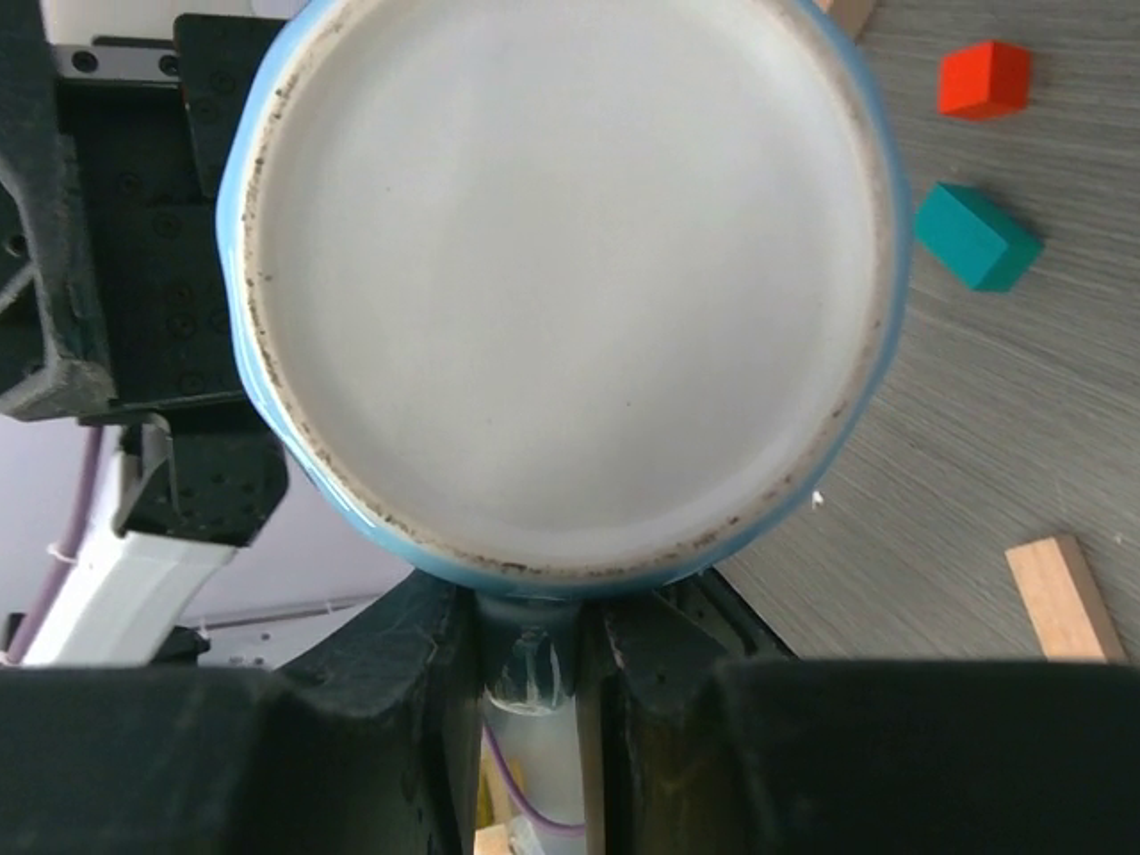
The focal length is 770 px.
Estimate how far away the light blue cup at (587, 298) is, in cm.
8.3
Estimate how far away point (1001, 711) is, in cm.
3.2
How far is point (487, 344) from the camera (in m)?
0.08
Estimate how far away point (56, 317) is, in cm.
17.0
